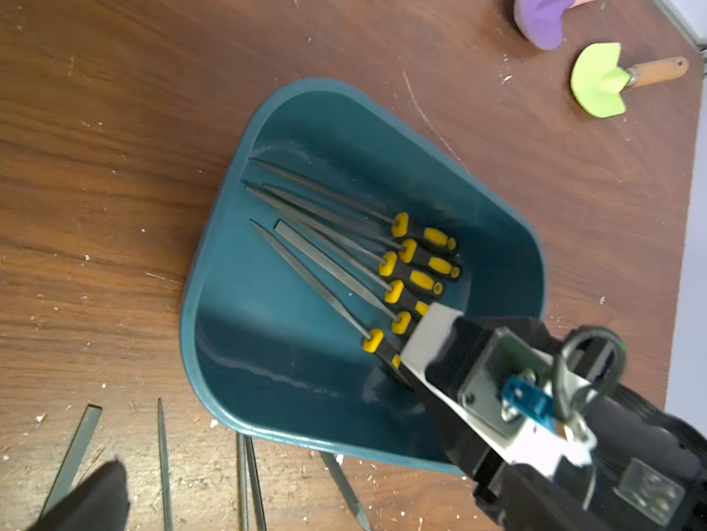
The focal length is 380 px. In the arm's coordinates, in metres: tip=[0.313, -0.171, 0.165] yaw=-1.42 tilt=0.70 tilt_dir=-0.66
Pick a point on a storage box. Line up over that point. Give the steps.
Storage box: at (271, 373)
Spot straight below the gripper: (208, 373)
Error right in the image ≈ 0.060 m
Error up in the image ≈ -0.025 m
Image right, in the arm's axes = (cos(yaw), sin(yaw)) = (cos(-1.42), sin(-1.42)) = (0.150, -0.989)
Image up, in the arm's axes = (-sin(yaw), cos(yaw)) = (0.989, 0.150)
Move = error right * image right + error up * image up = 0.060 * (0.150, -0.989) + (-0.025) * (0.989, 0.150) = (-0.016, -0.063) m
Goal = tip + move = (0.313, -0.171) + (-0.016, -0.063) = (0.297, -0.234) m
Distance to move = sqrt((-0.016)^2 + (-0.063)^2) = 0.065 m
Lined up before the move (within 0.02 m)? 0.065 >= 0.02, so no
